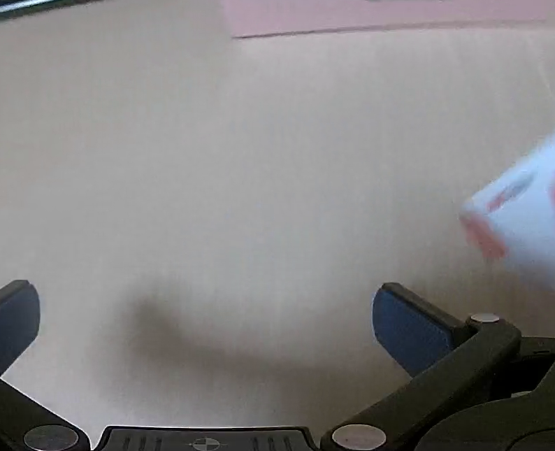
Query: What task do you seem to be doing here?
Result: Unclear, perhaps handling items on a table
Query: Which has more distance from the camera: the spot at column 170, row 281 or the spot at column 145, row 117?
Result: spot at column 145, row 117
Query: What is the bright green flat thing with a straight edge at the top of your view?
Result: The flat thing with a straight edge at the top is pink, not green.
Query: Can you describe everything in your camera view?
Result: I'm looking down at a plain, pale surface with a soft shadow on it, and my open gripper with blue pads is at the bottom of the view. A blurry whitish object with red markings pokes in from the right. Part of a flat pink item shows at the top, and a dark edge is visible in the top left corner.
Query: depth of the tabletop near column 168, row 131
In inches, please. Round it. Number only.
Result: 10
